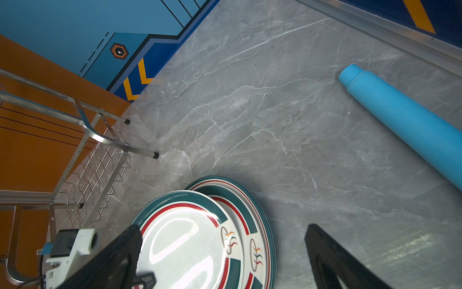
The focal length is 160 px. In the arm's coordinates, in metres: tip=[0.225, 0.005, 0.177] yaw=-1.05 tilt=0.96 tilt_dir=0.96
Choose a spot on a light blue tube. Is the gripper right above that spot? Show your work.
Light blue tube: pixel (414, 127)
Spot straight below the gripper: (286, 217)
Offset right in the picture ≈ 0.145 m
Offset up in the picture ≈ 0.083 m
Picture right, in the arm's axes = (cos(yaw), sin(yaw)) = (cos(-1.05), sin(-1.05)) = (0.498, -0.867)
Picture up, in the arm's axes = (-sin(yaw), cos(yaw)) = (0.867, 0.498)
Move = offset right · picture right + offset up · picture up = 0.145 · (0.498, -0.867) + 0.083 · (0.867, 0.498) = (0.144, -0.084) m
Goal = tip + move = (0.225, 0.005) + (0.144, -0.084) = (0.369, -0.079) m
Length of the move = √(0.144² + (-0.084)²) = 0.167 m
Lined up (within 0.02 m)? 0.167 ≥ 0.02, so no
